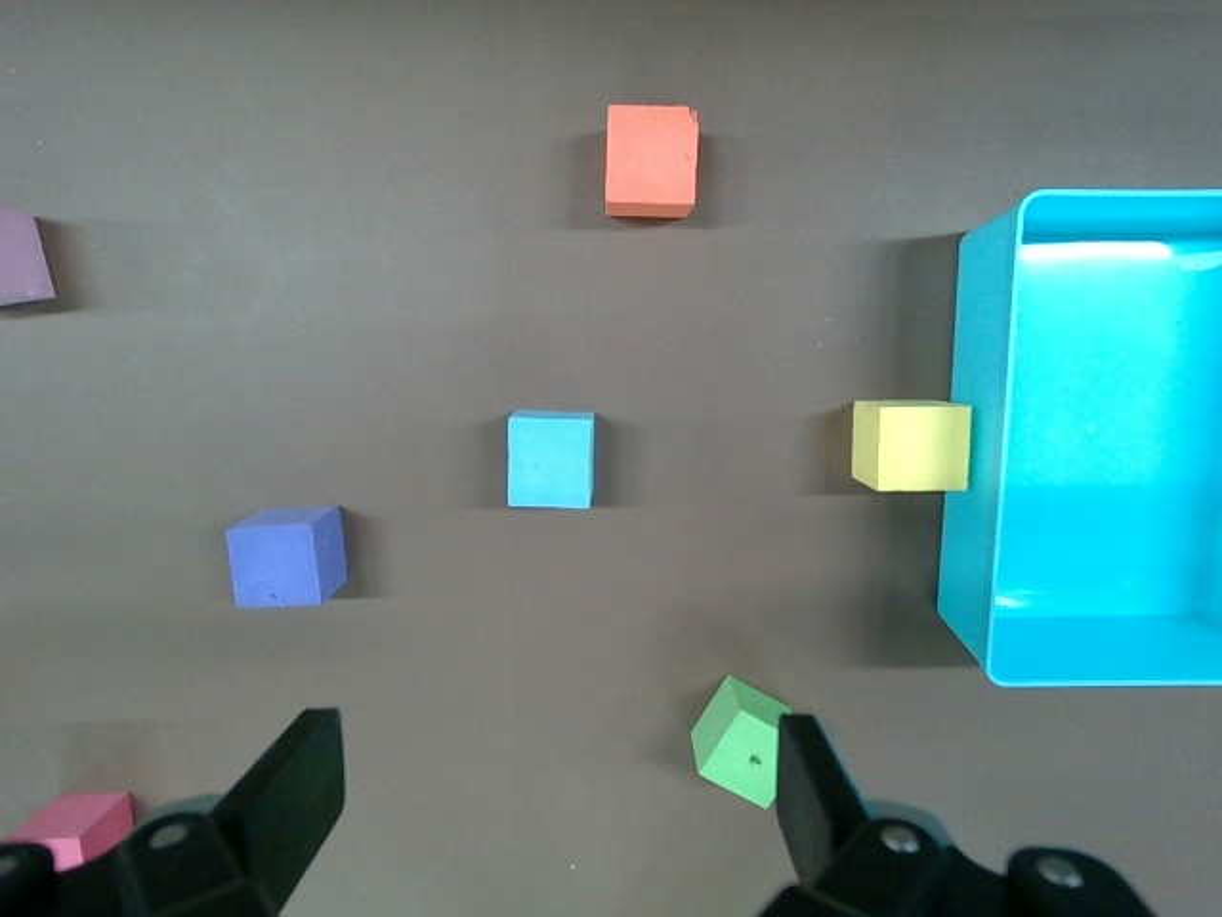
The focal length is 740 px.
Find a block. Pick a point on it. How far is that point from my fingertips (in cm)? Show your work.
Where the fingertips would meet: at (567, 730), depth ≈ 16.4 cm
Block: at (652, 138), depth ≈ 47.8 cm
Forward = object depth − fingertip depth = 47.8 − 16.4 = 31.4 cm
Right of the fingertips ≈ 3.4 cm
Down from the fingertips ≈ -26.9 cm
Distance = √(forward² + right² + down²) = √(31.4² + 3.4² + (-26.9)²) = 41.5 cm
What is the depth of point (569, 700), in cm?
60.2
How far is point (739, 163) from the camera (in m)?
0.537
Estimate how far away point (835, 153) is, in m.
0.537
